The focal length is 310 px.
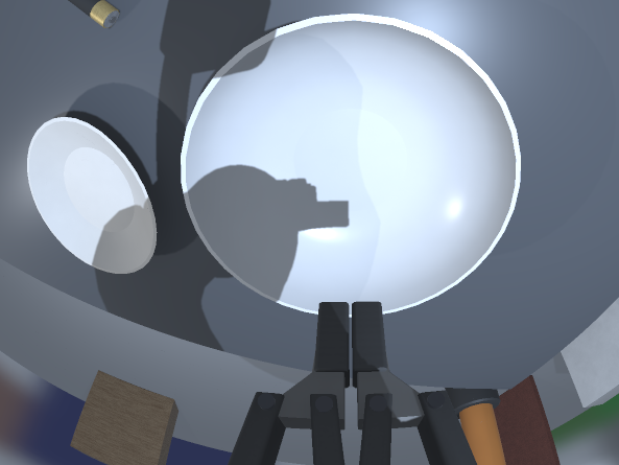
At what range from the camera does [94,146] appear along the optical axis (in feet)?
0.655

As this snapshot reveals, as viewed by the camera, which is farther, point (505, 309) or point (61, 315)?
point (61, 315)

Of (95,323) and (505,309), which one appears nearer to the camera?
(505,309)

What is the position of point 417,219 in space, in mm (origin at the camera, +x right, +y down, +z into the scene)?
(74, -9, 205)

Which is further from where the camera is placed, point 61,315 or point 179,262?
point 61,315

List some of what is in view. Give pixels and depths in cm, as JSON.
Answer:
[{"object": "bowl", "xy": [351, 164], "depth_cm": 19.5}, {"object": "plate", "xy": [91, 196], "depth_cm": 23.1}, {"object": "battery", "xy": [92, 5], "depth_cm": 12.9}]

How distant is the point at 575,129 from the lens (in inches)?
6.11

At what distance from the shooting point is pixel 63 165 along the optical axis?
8.38 inches

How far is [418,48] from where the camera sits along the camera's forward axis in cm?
11.9

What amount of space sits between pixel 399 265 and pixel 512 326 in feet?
0.666

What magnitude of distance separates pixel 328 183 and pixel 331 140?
30 millimetres

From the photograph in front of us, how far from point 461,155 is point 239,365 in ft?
5.922

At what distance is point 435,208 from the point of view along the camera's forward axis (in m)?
0.195

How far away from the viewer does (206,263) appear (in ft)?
0.881

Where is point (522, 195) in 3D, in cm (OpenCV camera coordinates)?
(15.9, -2.8, 19.5)

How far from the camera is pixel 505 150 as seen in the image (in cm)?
13.3

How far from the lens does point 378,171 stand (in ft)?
0.642

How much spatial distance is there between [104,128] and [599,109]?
367 millimetres
